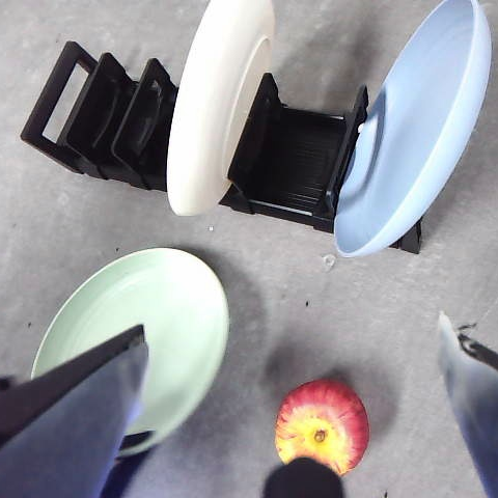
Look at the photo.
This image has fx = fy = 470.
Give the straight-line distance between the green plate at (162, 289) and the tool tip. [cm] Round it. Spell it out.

thirty-six centimetres

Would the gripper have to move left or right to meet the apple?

right

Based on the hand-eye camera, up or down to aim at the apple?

down

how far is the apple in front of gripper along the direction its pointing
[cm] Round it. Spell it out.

fifteen centimetres

